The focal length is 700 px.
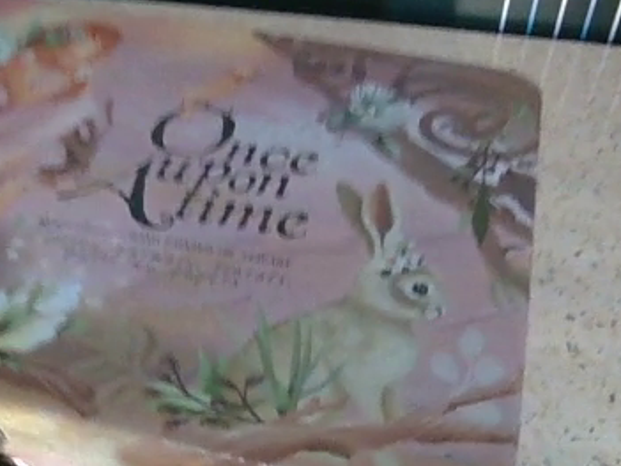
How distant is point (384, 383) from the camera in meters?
0.155

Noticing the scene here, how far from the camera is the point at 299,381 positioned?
0.156m

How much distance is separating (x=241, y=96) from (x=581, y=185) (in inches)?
7.54

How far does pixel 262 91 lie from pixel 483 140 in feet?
0.255

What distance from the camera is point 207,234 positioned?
19.1 cm

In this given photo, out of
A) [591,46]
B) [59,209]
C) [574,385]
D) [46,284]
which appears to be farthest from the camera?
[591,46]

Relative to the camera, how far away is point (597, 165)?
1.168ft

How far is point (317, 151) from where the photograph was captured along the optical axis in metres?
0.218

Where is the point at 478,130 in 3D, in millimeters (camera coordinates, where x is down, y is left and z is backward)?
(-34, -56, -228)

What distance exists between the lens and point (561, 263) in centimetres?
30.3

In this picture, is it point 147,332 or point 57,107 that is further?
point 57,107

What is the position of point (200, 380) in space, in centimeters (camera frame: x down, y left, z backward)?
(3.3, 2.5, -15.6)

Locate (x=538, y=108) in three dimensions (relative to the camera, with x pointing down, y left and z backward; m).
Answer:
(-0.043, -0.079, -0.238)

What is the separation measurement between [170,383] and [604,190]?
10.39 inches

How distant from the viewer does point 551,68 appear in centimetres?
42.7

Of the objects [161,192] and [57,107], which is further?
[57,107]

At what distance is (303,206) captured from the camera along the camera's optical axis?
19.9cm

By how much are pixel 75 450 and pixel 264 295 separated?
5.6 cm

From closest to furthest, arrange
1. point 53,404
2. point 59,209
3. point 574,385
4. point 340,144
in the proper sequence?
point 53,404
point 59,209
point 340,144
point 574,385

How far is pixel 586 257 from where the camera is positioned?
0.306 metres

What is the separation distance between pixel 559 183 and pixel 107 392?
263mm

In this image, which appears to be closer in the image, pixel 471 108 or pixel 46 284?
pixel 46 284
